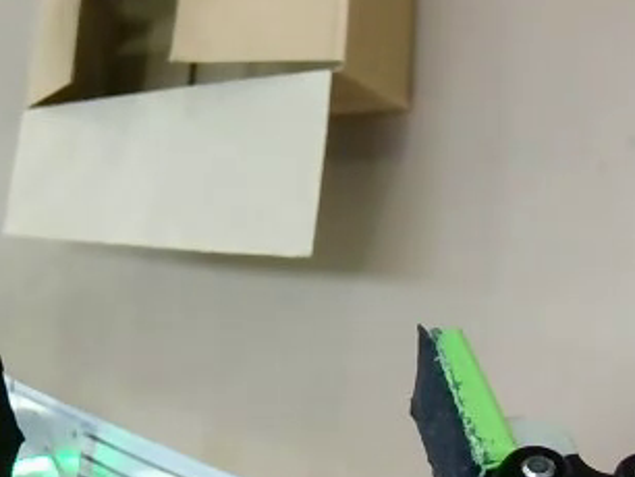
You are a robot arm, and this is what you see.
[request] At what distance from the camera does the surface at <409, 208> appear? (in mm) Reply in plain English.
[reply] The surface at <409, 208> lies at roughly 558 mm from the camera.
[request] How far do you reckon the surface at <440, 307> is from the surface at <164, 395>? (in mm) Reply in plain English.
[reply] The straight-line distance between the surface at <440, 307> and the surface at <164, 395> is 280 mm.
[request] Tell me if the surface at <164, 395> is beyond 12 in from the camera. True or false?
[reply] true
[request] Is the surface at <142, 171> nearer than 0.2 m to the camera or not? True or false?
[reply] false
